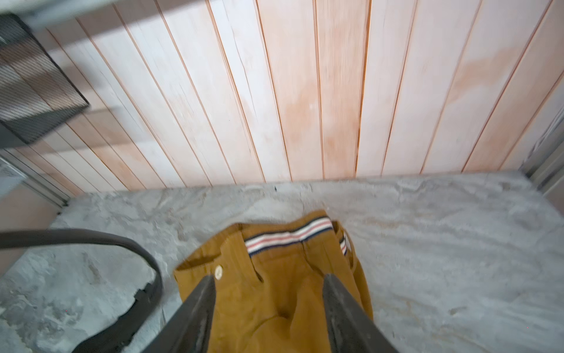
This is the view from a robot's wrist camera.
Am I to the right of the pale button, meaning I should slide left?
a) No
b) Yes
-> b
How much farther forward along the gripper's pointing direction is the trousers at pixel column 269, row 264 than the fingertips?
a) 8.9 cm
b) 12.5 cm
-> a
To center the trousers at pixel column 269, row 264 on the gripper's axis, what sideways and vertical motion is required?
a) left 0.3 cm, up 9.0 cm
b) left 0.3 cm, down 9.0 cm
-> b
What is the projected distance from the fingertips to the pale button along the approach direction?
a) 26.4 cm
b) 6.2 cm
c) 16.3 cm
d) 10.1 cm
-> d
